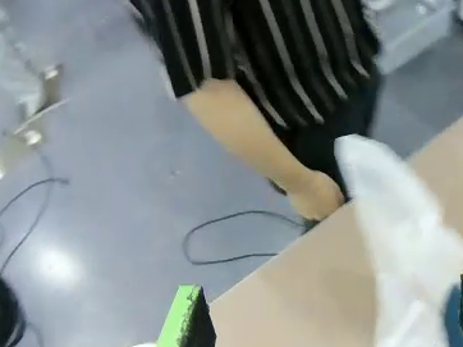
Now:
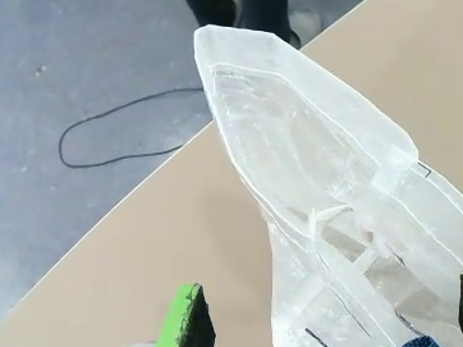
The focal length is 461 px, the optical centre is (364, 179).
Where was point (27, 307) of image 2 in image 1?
hidden
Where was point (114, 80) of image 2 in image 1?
[244, 187]
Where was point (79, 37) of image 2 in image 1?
[213, 146]
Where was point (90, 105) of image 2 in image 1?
[221, 207]
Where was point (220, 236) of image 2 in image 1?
[343, 293]
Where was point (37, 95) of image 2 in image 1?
[171, 193]
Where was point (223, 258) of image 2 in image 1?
[344, 309]
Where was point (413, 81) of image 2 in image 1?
out of view
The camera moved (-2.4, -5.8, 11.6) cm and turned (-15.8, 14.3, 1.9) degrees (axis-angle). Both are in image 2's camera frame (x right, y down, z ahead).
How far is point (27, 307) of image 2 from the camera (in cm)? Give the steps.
Same point in image 1: hidden, so can't triangulate
Depth by eye: about 33.6 cm
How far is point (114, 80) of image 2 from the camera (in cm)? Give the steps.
Same point in image 1: (244, 187)
Lens distortion: too large to triangulate
Depth by eye: about 135.1 cm
